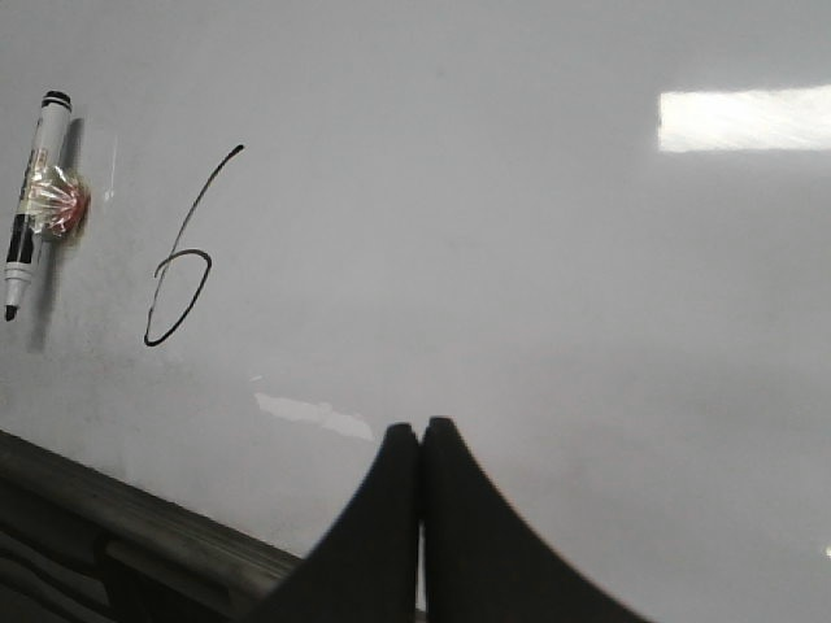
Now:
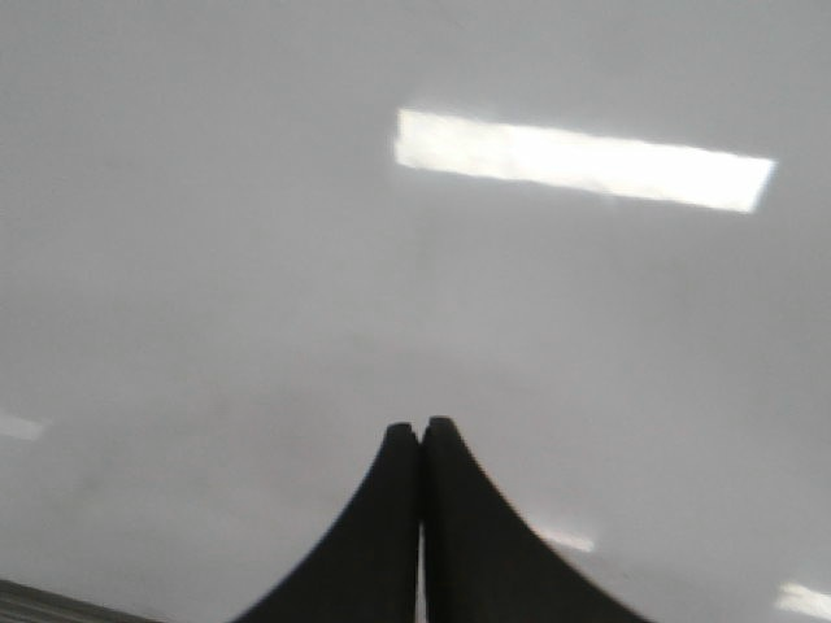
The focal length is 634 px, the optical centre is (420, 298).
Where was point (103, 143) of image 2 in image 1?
[442, 230]
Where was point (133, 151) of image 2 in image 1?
[467, 235]
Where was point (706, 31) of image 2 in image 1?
out of view
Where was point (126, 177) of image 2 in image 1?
[464, 259]
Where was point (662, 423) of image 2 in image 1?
out of view
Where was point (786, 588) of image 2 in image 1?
out of view
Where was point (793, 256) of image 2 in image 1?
out of view
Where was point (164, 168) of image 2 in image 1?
[495, 248]
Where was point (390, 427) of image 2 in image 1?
on the gripper
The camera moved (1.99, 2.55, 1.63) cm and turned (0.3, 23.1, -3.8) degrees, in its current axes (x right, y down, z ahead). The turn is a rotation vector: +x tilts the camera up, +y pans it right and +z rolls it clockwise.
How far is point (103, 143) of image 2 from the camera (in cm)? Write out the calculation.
Same point in image 1: (442, 230)
Lens distortion: small
With the camera's turn undone = (442, 230) rotated by (-0.3, -23.1, 3.8) degrees = (180, 222)
Parallax in y = 222 - 143 = 79 px
Pixels from centre = 222 - 298 = -76 px
Depth = (focal length × move down - pixels from centre × move ahead) / parallax = (634 × 2.55 - (-76) × 1.63) / 79 = (1616.7 - (-123.88)) / 79 = 1740.58 / 79 = 22.0 cm
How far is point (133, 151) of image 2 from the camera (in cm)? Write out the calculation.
Same point in image 1: (467, 235)
Lens distortion: small
With the camera's turn undone = (467, 235) rotated by (-0.3, -23.1, 3.8) degrees = (208, 230)
Parallax in y = 230 - 151 = 79 px
Pixels from centre = 230 - 298 = -68 px
Depth = (focal length × move down - pixels from centre × move ahead) / parallax = (634 × 2.55 - (-68) × 1.63) / 79 = (1616.7 - (-110.84)) / 79 = 1727.54 / 79 = 21.9 cm
